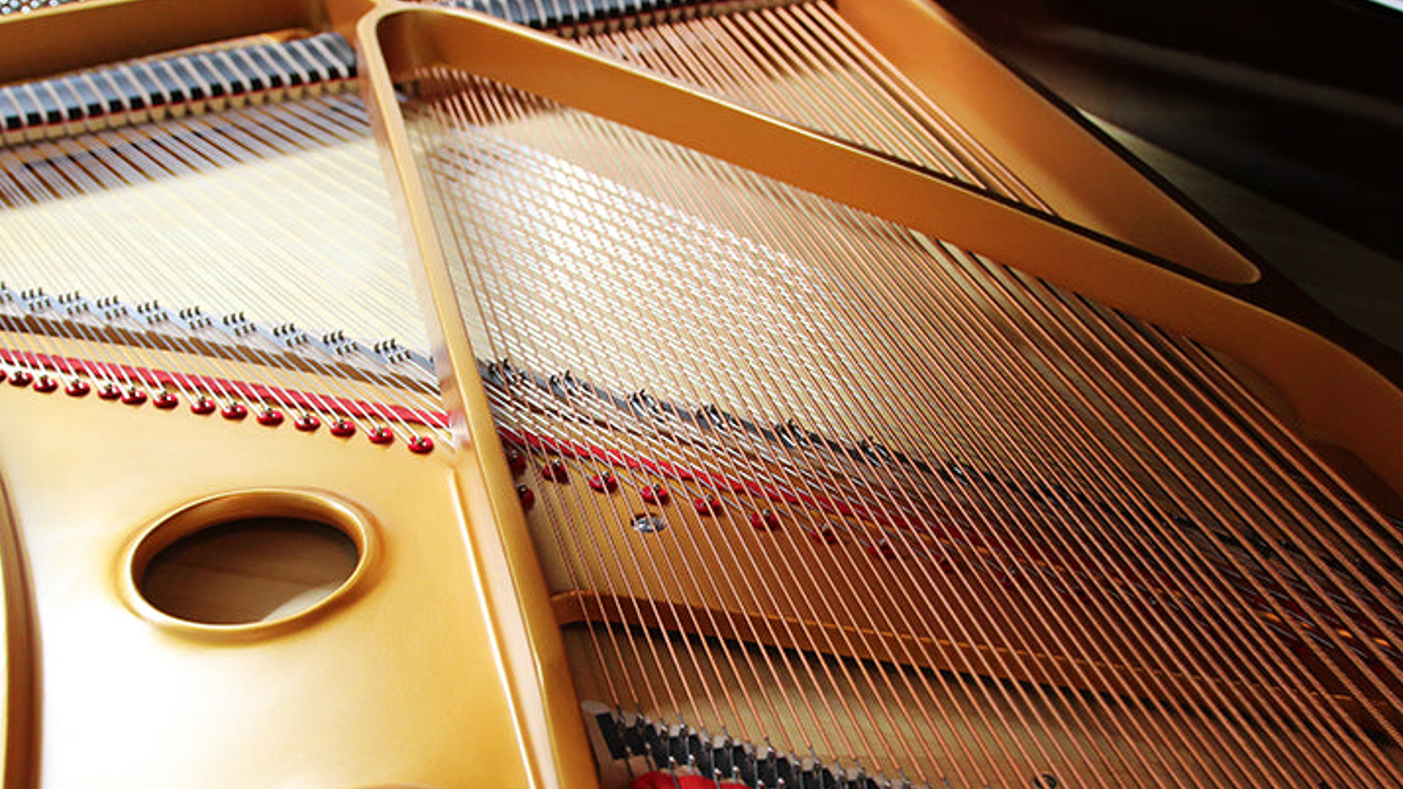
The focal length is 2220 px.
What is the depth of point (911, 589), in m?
0.945
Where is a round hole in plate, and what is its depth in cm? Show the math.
Position in the image: (246, 562)
Opposite edges: (134, 576), (360, 546)
Size in pixels = √((360 - 134)² + (576 - 546)²) = 228 px
Physical size ≈ 9.8 cm
Distance from the camera = focal length · physical size / size in pixels = 2220 · 9.8 / 228 = 95.4 cm
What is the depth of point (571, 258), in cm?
112.7
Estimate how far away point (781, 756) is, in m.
0.857
